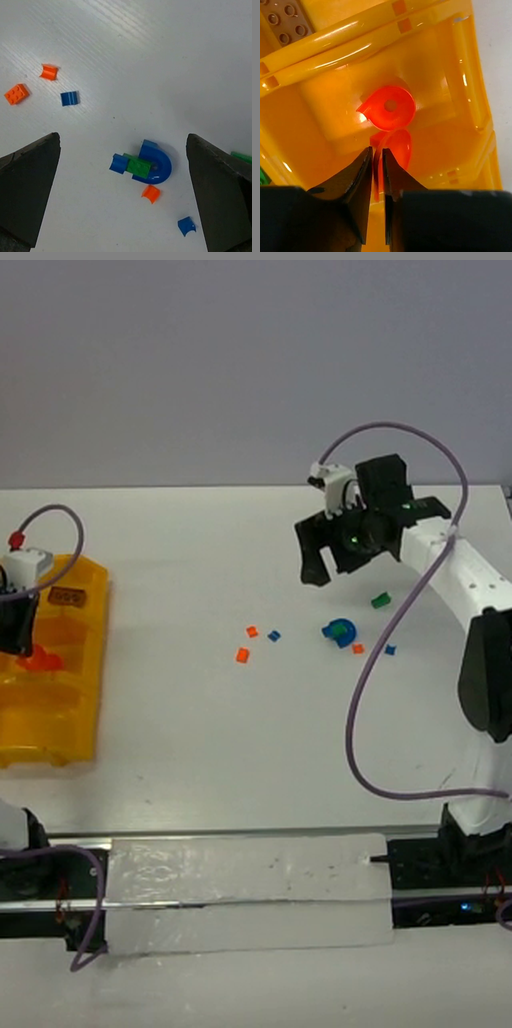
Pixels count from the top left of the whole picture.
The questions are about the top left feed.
Q1. Is the blue arch lego located at (159, 163) sitting left or right of the fingertips?
A1. Right.

Q2. Operator check: the orange brick located at (17, 94) left or right of TCP?
A2. Left.

Q3. Are you pointing at the green brick located at (140, 167) closely enough that the miss is under 5 centimeters? Reply YES or NO.
A3. NO.

Q4. Hey, is the orange curve located at (49, 71) within 20 centimeters of your fingertips right now? Reply YES or NO.
A4. YES.

Q5. how far do I still have to push forward to be even with the blue arch lego located at (159, 163)
A5. 4.3 centimeters.

